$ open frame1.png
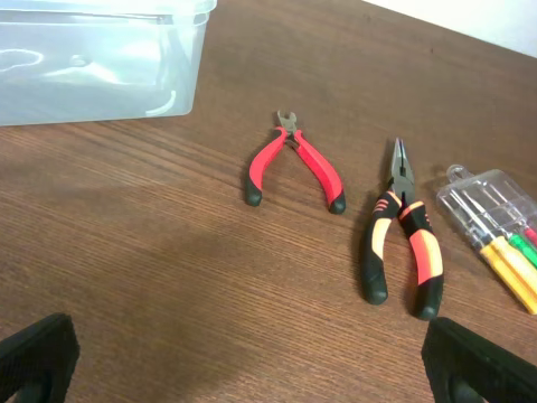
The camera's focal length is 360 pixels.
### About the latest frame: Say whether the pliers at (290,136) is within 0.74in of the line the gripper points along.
no

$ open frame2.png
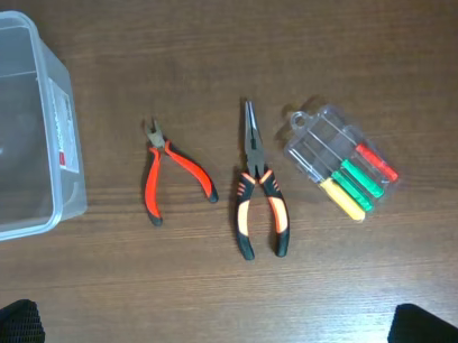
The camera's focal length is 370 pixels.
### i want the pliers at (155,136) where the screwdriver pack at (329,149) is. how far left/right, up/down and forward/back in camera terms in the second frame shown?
right: 7.4in; down: 0.6in; forward: 0.1in

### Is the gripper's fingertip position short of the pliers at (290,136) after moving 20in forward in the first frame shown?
no

